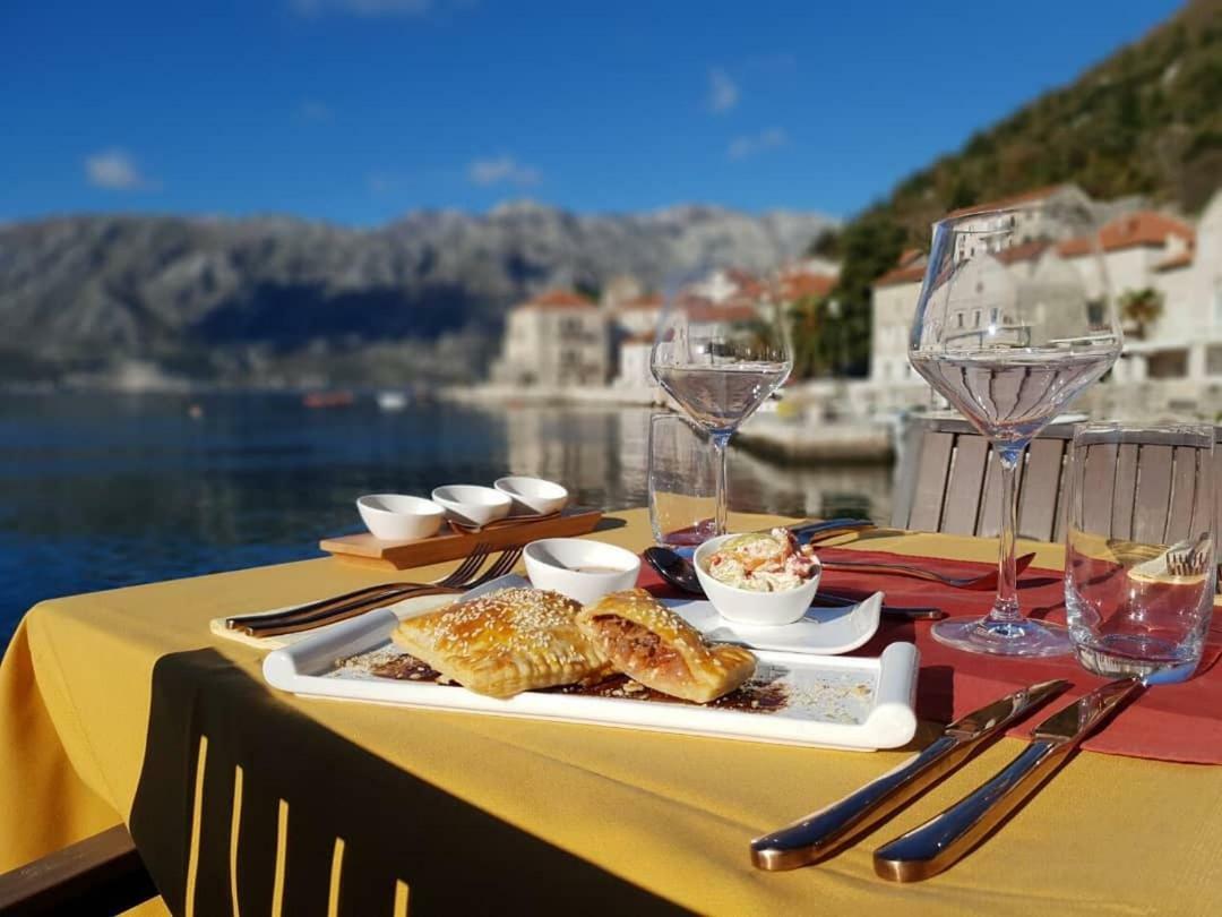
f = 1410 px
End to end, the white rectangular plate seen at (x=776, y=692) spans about two hundred ninety-one millimetres.
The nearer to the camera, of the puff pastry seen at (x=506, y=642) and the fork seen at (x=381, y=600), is the puff pastry.
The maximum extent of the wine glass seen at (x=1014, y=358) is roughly two hundred forty millimetres.
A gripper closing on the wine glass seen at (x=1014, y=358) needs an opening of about one hundred eight millimetres.
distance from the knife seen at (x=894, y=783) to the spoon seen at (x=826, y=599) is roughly two hundred eighty-seven millimetres
